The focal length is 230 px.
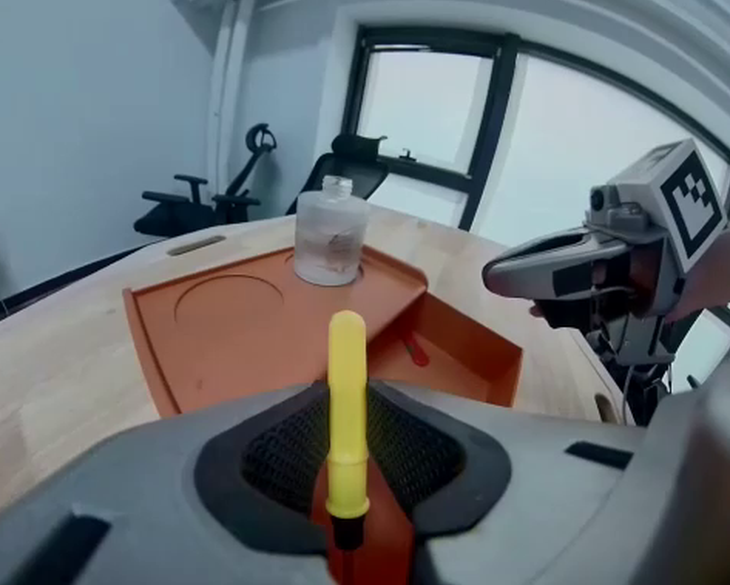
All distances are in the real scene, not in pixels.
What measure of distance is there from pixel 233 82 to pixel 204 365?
5.676 feet

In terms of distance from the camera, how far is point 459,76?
3.142 feet

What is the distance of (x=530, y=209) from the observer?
114.5cm

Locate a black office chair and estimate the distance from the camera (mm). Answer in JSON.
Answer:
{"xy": [346, 164], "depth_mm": 1079}

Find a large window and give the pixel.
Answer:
[432, 125]

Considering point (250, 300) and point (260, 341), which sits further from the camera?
point (250, 300)

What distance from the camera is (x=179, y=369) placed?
100mm

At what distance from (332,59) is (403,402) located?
1.57 meters

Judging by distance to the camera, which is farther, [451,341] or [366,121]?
[366,121]

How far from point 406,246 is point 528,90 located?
1.28 meters

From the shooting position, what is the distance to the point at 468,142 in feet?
3.68

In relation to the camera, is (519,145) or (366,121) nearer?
(519,145)

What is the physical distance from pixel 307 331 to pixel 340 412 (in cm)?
6.8

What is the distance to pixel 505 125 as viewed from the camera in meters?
0.99

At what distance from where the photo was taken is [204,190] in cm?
138.1

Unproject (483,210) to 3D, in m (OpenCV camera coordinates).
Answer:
(0.702, -0.461, 1.253)

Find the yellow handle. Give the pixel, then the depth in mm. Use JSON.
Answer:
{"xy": [346, 402], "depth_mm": 99}

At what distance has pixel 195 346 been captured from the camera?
0.12m

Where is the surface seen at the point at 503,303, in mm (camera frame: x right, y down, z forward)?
(260, 24, 414)

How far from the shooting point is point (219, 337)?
0.420ft
